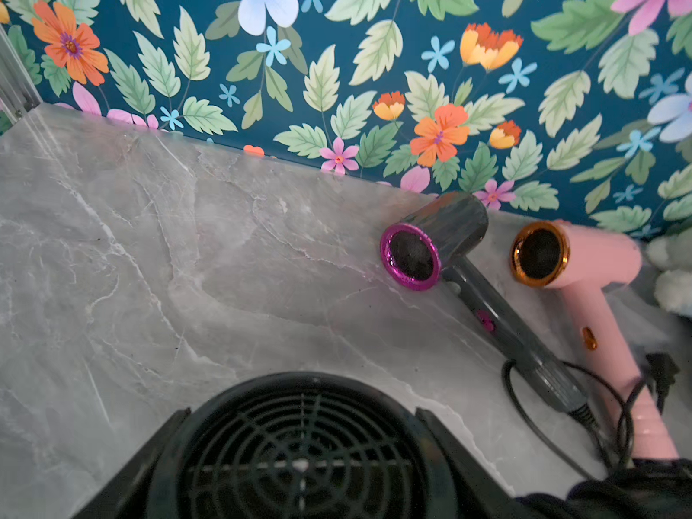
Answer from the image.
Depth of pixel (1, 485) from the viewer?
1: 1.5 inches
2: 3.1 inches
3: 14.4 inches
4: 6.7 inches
4
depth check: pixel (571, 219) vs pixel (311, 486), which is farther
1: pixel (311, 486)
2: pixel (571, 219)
2
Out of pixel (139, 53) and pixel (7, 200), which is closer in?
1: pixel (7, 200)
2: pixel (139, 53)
1
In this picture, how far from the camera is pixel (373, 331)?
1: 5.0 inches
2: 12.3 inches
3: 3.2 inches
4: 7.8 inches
2
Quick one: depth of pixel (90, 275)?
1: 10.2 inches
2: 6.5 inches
1
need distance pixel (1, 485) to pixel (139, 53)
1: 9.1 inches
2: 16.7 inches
2
